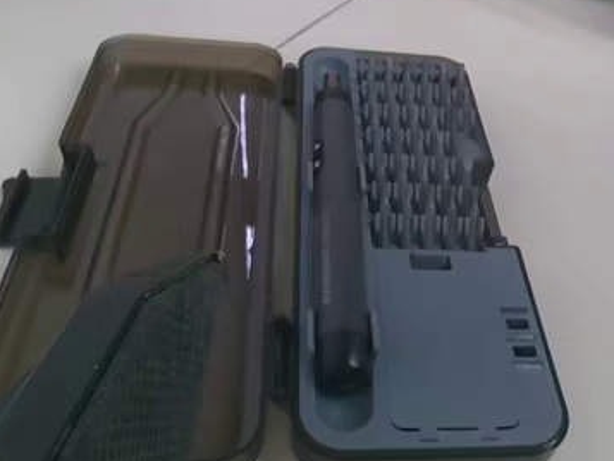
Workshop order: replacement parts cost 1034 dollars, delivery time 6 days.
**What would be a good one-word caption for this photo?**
Toolkit

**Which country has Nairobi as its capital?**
Kenya

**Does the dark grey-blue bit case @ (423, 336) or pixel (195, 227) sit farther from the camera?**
Between the dark grey-blue bit case @ (423, 336) and pixel (195, 227), the more distant from the lens is pixel (195, 227).

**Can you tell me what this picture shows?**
An open case on a white surface holds a dark pen-shaped screwdriver beside rows of small bits, with part of a dark gripper showing at the lower left.

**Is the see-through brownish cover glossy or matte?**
Glossy

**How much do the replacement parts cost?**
1034 dollars

